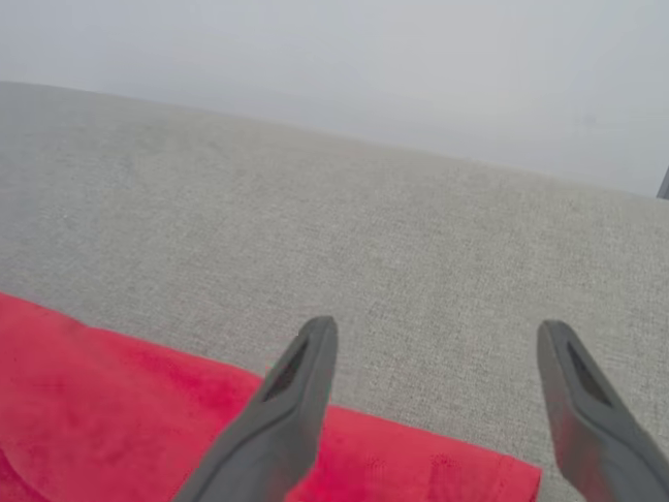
Of the spot at pixel (120, 206) and the spot at pixel (387, 490), the lower depth value goes to the spot at pixel (387, 490).
The range from the camera to the spot at pixel (642, 212) is 0.341 m.
The spot at pixel (12, 183) sits deeper in the scene than the spot at pixel (60, 445), by 0.194 m.
